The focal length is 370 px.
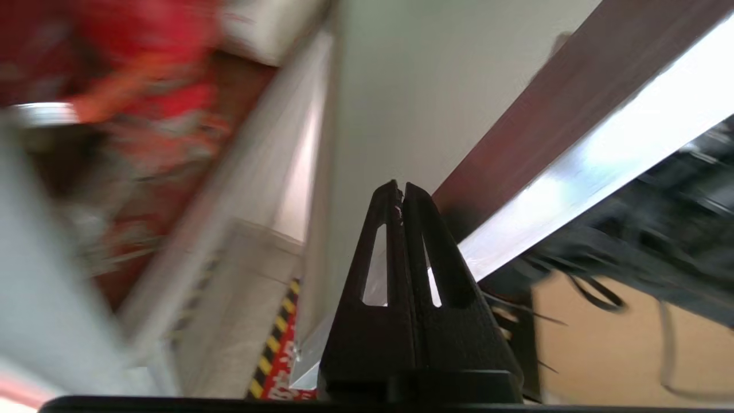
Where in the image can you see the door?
[580,166]

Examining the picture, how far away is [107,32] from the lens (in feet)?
0.826

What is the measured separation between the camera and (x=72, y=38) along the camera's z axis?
24.5 centimetres

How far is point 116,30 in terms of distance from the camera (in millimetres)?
254
